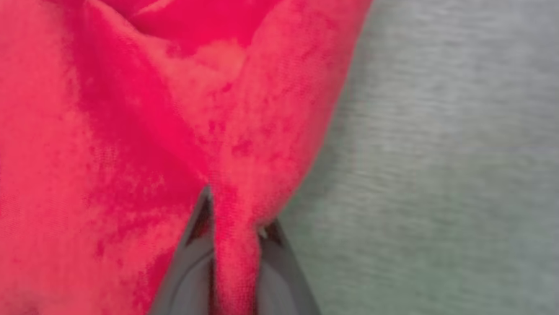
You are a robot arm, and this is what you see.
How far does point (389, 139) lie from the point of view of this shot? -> 11.5 centimeters
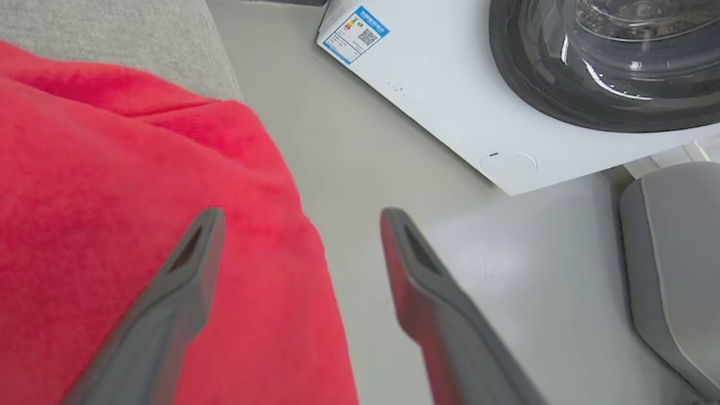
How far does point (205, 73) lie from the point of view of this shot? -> 18.1 centimeters
